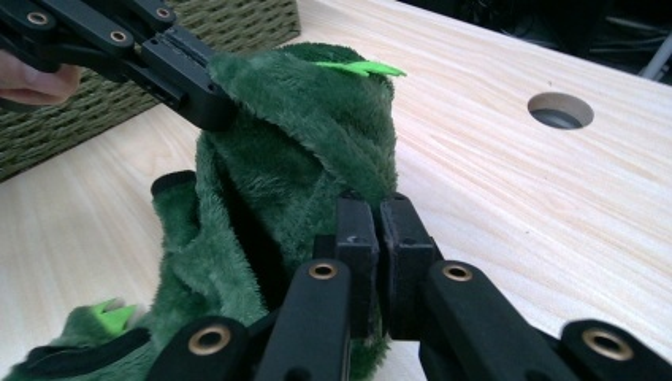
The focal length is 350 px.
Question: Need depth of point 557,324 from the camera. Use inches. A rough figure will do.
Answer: It's about 7 inches away.

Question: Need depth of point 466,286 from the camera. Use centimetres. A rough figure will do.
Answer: Depth: 6 centimetres.

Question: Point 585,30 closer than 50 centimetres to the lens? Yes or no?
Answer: No

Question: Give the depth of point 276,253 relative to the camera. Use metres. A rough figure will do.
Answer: Point 276,253 sits about 0.12 metres away.

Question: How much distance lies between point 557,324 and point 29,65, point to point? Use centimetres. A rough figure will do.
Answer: 26 centimetres

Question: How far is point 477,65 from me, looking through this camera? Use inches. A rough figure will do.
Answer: 13 inches from the camera.

